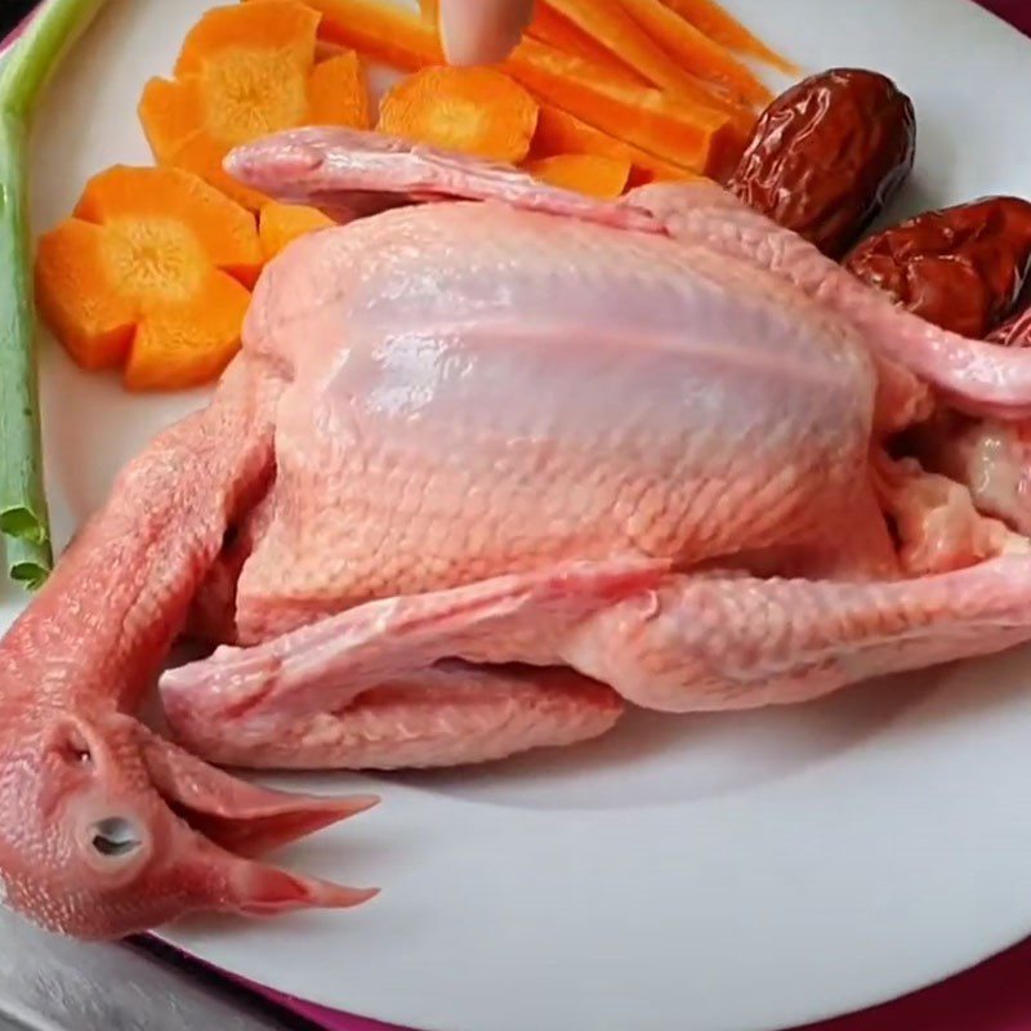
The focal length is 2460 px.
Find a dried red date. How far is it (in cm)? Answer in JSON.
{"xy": [829, 156], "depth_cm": 43.2}
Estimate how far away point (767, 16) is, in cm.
46.4
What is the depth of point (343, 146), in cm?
40.0
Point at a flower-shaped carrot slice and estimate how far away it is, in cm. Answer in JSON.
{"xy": [150, 276], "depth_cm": 42.4}
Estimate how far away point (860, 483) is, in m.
0.383
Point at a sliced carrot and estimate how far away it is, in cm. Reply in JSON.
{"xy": [632, 110], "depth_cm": 45.0}
